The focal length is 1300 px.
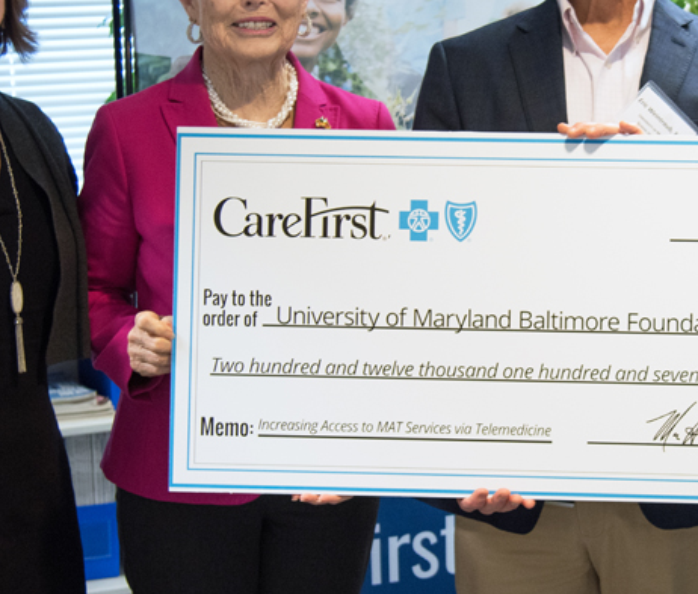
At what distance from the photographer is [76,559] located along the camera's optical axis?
2.02 m

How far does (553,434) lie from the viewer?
5.47ft

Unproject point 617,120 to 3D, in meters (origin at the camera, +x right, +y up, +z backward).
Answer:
(0.39, 0.25, -1.85)

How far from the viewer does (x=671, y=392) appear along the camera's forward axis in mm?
1643

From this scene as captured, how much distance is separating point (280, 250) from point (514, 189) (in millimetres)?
313

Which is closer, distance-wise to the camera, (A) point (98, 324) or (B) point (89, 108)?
(A) point (98, 324)

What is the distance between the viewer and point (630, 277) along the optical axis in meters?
1.64

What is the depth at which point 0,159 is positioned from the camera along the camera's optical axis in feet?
6.29

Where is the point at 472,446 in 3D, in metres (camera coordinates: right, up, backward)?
(0.16, -0.19, -1.69)

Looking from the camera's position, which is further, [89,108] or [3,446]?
[89,108]

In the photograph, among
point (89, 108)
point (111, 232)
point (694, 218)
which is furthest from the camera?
point (89, 108)

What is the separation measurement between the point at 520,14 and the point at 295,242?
1.73ft

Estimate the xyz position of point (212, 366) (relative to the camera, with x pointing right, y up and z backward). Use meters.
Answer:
(-0.18, -0.09, -1.72)

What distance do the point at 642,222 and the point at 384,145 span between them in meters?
0.35

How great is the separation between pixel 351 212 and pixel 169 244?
12.0 inches

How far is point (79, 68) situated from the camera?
12.8 feet

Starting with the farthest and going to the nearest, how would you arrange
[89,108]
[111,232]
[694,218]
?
[89,108]
[111,232]
[694,218]

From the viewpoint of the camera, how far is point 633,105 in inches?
70.1

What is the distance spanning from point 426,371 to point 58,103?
2.50 meters

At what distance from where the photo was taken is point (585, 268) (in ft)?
5.42

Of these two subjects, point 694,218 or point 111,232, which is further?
point 111,232

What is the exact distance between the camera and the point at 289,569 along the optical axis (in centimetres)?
191

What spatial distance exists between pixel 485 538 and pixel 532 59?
0.71 meters
